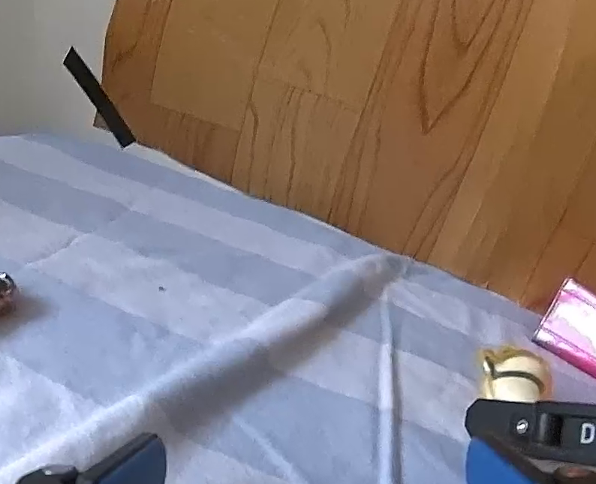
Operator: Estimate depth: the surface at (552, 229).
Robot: 40.9 cm.
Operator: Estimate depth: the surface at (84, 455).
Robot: 15.0 cm.
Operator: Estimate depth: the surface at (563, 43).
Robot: 35.7 cm.
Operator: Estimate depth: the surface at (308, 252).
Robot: 37.9 cm.
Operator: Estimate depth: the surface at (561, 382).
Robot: 30.7 cm.
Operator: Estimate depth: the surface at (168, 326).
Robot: 24.1 cm.
